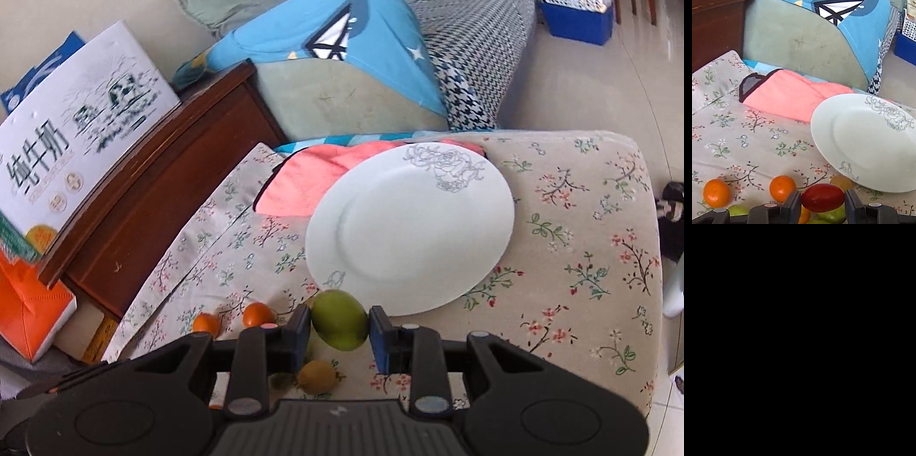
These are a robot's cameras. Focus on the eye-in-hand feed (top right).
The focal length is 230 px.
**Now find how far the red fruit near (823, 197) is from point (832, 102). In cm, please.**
I get 26.6 centimetres.

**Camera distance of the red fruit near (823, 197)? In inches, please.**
Around 5.1 inches.

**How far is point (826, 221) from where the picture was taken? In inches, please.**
Roughly 8.4 inches.

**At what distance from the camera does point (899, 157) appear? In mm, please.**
That's 317 millimetres.

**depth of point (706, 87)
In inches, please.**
Roughly 15.1 inches from the viewpoint.

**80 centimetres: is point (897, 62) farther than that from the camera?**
yes

